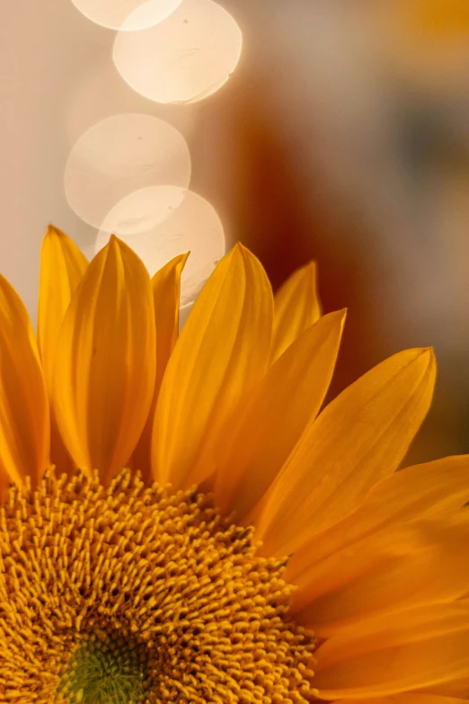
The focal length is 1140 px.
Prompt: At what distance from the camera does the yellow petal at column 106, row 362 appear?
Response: 23.9 centimeters

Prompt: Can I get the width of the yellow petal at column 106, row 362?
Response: 2.0 centimeters

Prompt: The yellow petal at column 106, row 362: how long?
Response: 5.0 centimeters

